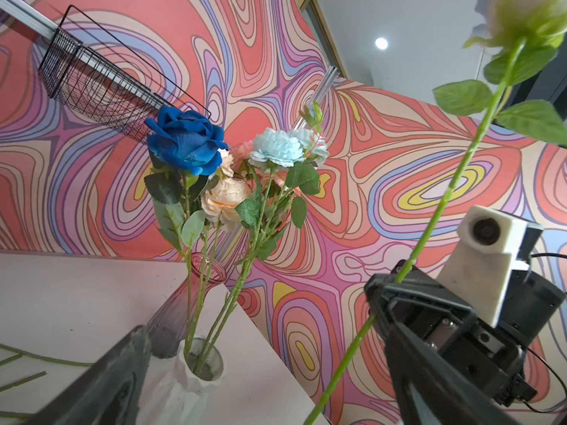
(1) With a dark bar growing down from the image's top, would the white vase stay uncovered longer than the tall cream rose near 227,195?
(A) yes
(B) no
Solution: A
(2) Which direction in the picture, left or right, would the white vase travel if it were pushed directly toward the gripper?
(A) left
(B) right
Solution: B
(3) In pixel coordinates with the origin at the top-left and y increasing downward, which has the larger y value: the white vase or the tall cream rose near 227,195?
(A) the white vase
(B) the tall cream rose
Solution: A
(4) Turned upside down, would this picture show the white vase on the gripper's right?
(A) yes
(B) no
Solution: A
